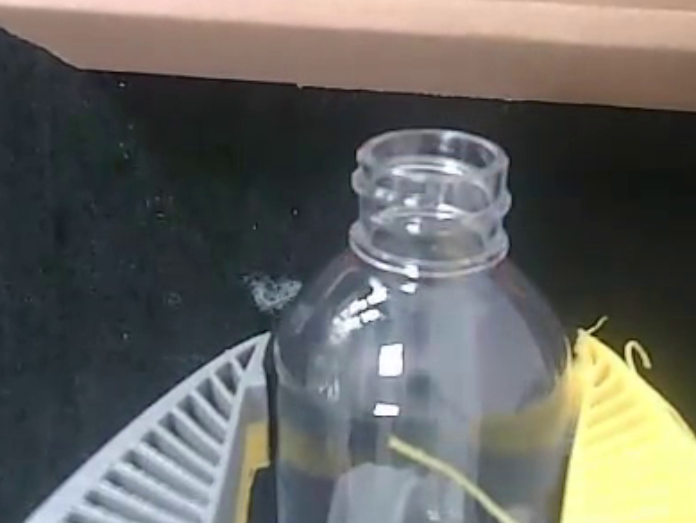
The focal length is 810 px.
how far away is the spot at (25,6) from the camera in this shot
~5.7 inches

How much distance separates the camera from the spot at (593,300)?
~7.6 inches

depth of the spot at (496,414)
~4.1 inches

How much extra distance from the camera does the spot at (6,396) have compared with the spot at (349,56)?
~1.4 inches

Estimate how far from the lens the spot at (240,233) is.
~7.8 inches

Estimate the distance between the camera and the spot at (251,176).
~7.8 inches

